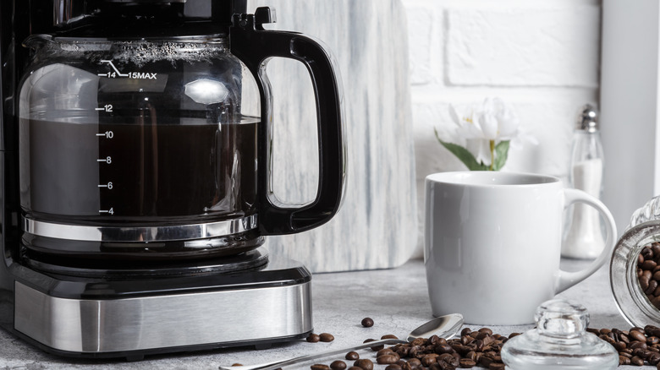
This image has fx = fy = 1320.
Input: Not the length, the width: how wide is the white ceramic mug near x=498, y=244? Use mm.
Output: 120
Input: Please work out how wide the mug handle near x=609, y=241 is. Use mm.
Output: 40
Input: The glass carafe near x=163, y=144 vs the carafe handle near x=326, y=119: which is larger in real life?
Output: glass carafe
